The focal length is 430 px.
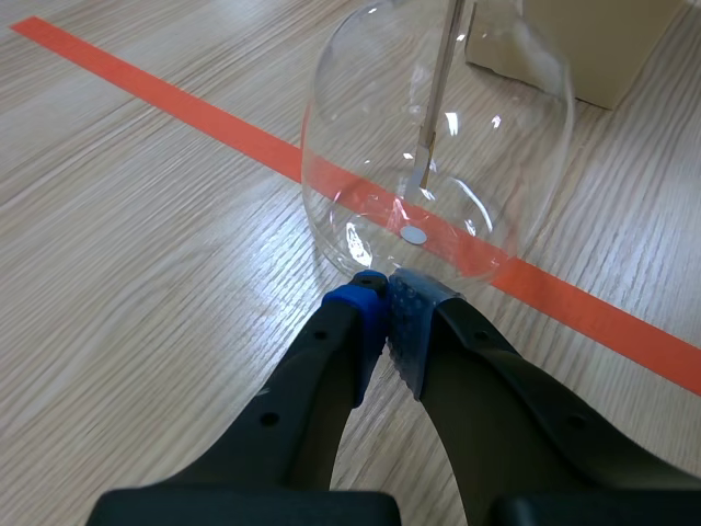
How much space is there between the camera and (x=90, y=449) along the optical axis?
144 millimetres

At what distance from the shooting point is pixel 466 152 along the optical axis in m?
0.23

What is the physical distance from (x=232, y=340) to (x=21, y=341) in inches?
3.23

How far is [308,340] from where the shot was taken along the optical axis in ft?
0.36

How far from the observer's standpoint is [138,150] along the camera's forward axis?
0.22 meters

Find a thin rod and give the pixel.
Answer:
(436, 100)

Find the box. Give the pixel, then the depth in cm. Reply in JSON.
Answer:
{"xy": [592, 44], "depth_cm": 23.0}

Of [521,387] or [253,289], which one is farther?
[253,289]

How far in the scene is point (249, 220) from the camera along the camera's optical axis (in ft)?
0.65

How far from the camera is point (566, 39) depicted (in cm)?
23.6

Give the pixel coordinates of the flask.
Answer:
[439,143]

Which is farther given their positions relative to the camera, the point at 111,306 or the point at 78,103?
the point at 78,103

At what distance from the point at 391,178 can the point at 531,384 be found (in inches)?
6.57

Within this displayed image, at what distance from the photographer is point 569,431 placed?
7.7 centimetres

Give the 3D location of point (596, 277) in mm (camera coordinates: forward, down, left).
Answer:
(186, 2, -105)

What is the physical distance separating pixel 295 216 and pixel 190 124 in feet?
0.30

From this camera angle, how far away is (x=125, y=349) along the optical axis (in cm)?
16.4

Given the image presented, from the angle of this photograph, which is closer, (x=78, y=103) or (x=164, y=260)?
(x=164, y=260)

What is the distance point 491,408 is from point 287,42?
27.1 centimetres

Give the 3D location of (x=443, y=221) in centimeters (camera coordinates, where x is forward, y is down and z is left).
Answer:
(22.7, -2.6, -4.7)
